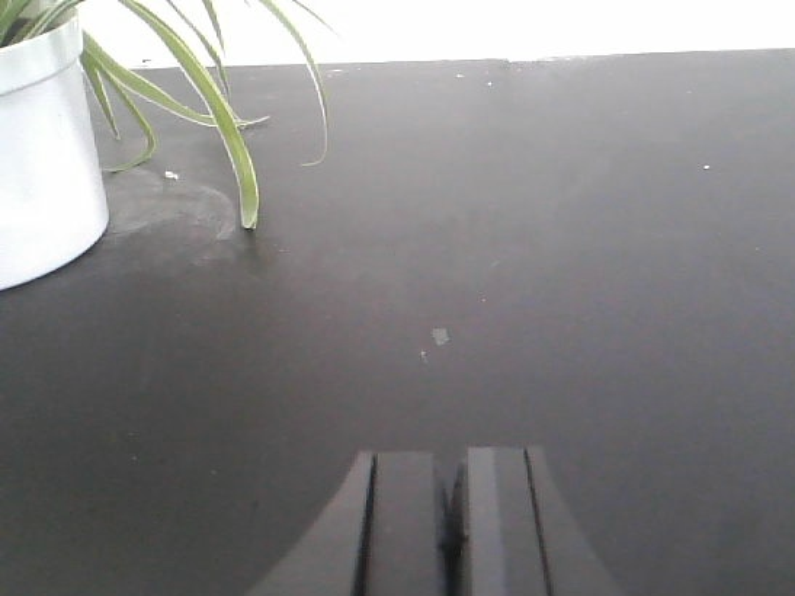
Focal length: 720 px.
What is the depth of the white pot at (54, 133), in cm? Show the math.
Real size ≈ 13.5 cm
Edge pixels: (54, 29), (54, 268)
Size in pixels = 268 − 29 = 239 px
Distance = focal length × real size ÷ size in pixels = 720 × 13.5 ÷ 239 = 40.7 cm
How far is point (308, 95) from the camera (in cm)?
67.0
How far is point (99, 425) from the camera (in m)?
0.323
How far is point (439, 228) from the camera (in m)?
0.464
